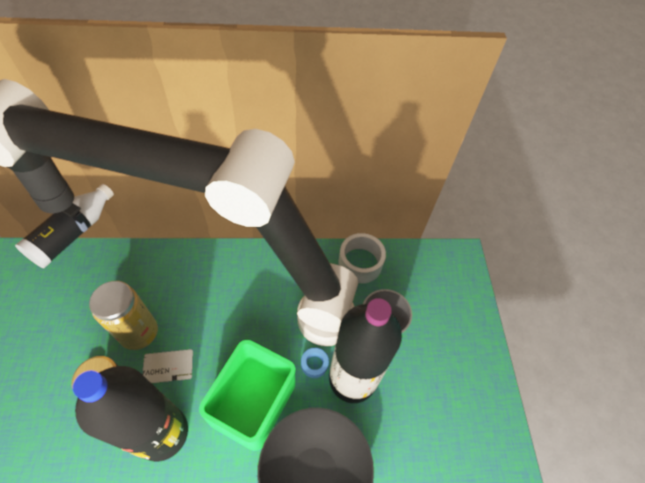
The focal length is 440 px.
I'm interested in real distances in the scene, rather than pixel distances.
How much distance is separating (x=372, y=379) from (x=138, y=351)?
44.2cm

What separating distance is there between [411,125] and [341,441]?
2.386ft

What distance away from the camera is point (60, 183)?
753mm

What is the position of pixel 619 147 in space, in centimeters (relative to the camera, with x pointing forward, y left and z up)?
(235.1, -157.9, 50.3)

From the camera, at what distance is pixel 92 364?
0.681 m

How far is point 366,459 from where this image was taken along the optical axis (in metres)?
0.695

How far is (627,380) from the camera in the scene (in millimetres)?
1672

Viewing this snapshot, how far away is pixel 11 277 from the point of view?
88.5 cm

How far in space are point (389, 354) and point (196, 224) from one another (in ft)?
3.188

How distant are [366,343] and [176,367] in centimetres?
40.8

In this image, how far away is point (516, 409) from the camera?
0.792 meters

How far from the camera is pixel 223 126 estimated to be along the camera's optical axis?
1.062m

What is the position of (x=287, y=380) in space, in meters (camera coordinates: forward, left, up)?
(0.715, 0.056, -0.225)

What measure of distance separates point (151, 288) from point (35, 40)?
1.742 feet

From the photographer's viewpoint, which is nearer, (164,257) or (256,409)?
(256,409)

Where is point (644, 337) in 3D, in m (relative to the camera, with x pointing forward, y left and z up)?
(1.770, -1.294, -0.386)

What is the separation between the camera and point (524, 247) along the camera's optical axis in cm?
197.7

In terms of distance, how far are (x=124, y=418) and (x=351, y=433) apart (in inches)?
14.06

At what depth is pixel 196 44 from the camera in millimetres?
881

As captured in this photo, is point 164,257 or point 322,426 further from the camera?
point 164,257
